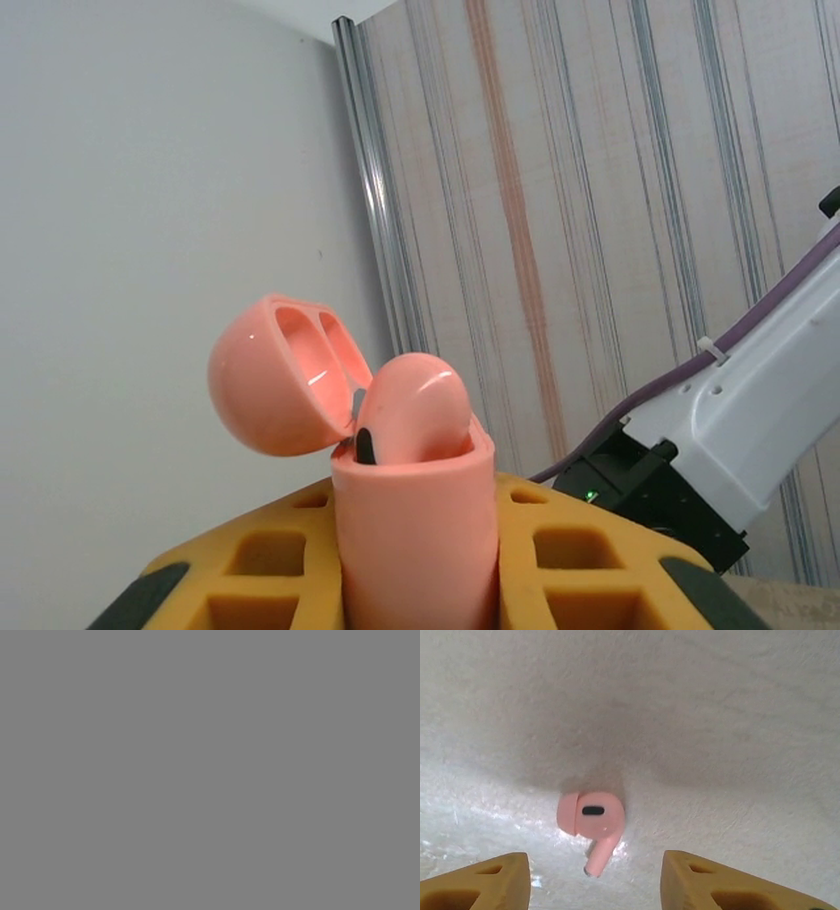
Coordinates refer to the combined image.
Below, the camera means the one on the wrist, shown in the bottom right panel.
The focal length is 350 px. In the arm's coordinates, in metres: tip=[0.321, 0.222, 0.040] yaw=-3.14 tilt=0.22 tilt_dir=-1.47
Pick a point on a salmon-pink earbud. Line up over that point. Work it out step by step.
Salmon-pink earbud: pixel (593, 819)
Going straight down, the gripper lands at: (598, 835)
Gap right in the picture: about -0.001 m
Gap up in the picture: about 0.004 m
Picture right, in the arm's axes = (cos(yaw), sin(yaw)) = (cos(-3.14), sin(-3.14)) = (-1.000, -0.002)
Picture up, in the arm's axes = (-sin(yaw), cos(yaw)) = (0.002, -1.000)
Move = gap right * picture right + gap up * picture up = -0.001 * (-1.000, -0.002) + 0.004 * (0.002, -1.000) = (0.001, -0.004) m
New position = tip + move = (0.321, 0.222) + (0.001, -0.004) = (0.322, 0.218) m
Length of the move = sqrt(0.001^2 + (-0.004)^2) = 0.004 m
Already lined up (within 0.02 m)? 0.004 < 0.02, so yes
